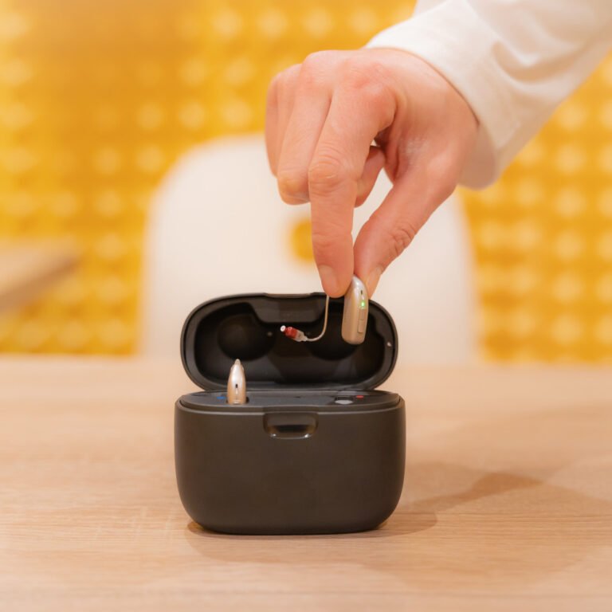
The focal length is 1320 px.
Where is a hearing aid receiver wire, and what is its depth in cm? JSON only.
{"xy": [301, 335], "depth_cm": 54.5}
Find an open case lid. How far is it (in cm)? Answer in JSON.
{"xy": [281, 352], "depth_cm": 56.4}
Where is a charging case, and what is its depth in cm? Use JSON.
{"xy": [289, 420], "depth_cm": 50.3}
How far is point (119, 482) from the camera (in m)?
0.587
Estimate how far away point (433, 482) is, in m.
0.584
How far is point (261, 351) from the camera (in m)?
0.564
